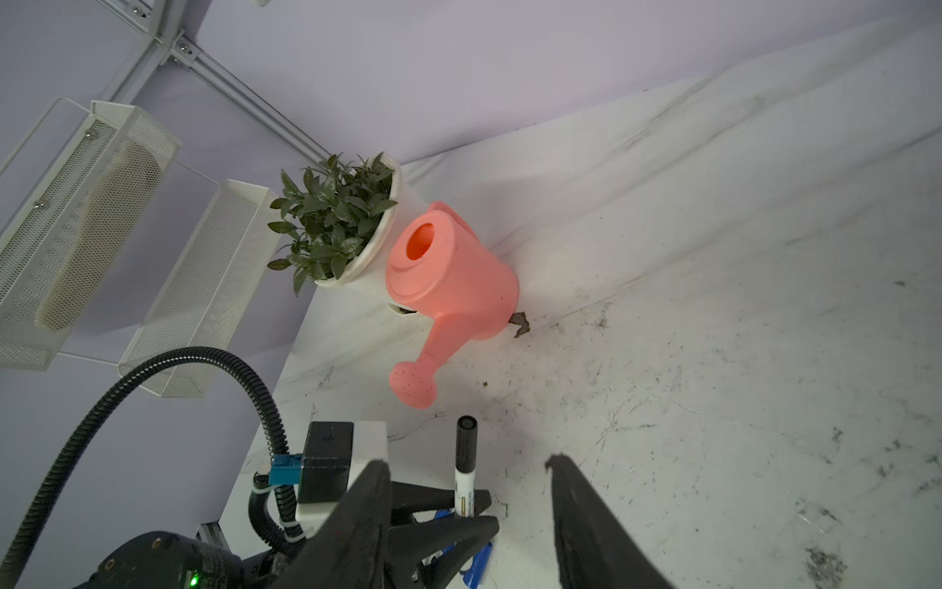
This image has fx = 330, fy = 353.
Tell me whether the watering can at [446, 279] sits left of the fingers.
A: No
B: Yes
B
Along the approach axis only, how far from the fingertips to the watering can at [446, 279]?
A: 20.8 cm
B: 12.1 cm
A
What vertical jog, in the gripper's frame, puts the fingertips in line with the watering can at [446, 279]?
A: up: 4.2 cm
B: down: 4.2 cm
B
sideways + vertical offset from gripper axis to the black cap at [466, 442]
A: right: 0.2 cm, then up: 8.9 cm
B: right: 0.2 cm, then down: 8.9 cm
B
